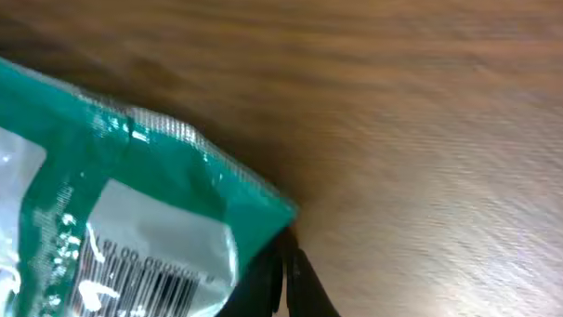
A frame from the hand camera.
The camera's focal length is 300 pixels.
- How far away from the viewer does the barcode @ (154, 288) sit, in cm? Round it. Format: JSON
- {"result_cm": 9}
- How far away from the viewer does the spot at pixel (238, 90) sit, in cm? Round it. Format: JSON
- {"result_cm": 9}
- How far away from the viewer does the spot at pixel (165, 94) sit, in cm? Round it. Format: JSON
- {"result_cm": 9}
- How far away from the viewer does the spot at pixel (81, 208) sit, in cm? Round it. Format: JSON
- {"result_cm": 9}
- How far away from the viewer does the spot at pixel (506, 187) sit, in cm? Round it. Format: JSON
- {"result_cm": 9}
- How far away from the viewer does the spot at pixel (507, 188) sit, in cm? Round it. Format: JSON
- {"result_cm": 9}
